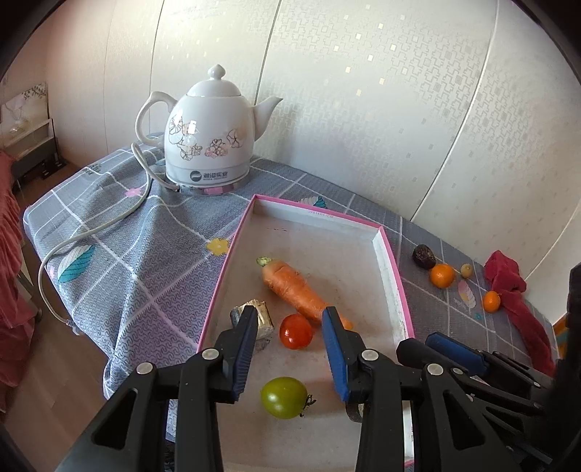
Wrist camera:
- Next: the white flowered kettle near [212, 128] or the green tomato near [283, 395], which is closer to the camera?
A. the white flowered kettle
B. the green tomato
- B
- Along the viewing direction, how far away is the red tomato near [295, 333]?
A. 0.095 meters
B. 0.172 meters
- B
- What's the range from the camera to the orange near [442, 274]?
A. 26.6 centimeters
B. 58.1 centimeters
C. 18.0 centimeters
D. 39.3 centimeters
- A
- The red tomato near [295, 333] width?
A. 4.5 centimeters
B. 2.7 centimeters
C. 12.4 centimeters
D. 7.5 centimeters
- B
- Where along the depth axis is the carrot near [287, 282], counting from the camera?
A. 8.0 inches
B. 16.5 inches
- A
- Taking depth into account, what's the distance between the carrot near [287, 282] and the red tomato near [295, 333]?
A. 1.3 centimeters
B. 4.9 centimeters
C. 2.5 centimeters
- B
